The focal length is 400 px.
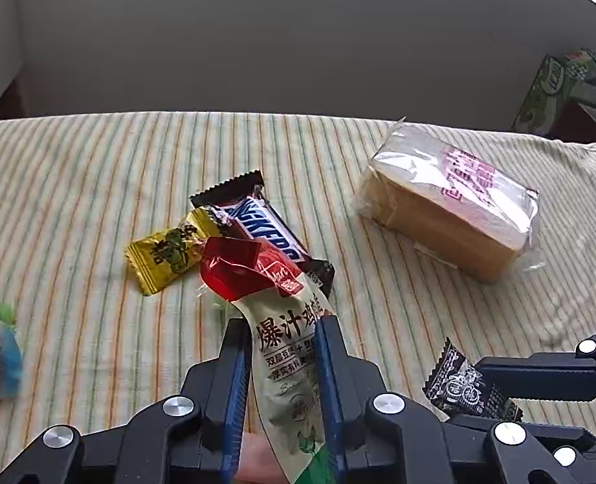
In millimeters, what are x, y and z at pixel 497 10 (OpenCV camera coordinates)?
(388, -436, 596)

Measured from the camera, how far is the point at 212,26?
55.3cm

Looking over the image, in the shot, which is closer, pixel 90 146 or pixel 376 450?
pixel 376 450

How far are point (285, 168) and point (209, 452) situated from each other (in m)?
0.179

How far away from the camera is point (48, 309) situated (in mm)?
141

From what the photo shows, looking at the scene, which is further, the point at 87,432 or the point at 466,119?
the point at 466,119

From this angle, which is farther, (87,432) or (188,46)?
(188,46)

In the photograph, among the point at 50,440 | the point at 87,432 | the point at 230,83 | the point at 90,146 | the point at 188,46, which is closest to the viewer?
the point at 50,440

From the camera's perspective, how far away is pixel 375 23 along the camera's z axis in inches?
23.53

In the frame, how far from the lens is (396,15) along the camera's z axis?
58.9 centimetres

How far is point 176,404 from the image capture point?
78mm

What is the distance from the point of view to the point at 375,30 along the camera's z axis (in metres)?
0.607

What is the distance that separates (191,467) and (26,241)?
152 millimetres

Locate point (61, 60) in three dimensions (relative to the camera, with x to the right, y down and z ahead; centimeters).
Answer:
(-39.0, -29.8, 52.3)

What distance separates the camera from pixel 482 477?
6.2cm

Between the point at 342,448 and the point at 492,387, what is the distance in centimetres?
10.0

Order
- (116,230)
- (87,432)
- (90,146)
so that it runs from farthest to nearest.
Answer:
(90,146) → (116,230) → (87,432)

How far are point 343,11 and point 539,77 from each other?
0.502m

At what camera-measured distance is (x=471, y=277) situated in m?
0.198

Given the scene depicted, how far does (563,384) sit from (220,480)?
0.135m

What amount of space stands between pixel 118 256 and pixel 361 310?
0.111 meters

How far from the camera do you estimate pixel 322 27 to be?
0.589 metres

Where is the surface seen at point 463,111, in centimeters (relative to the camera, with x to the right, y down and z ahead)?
(36.2, -27.9, 77.7)
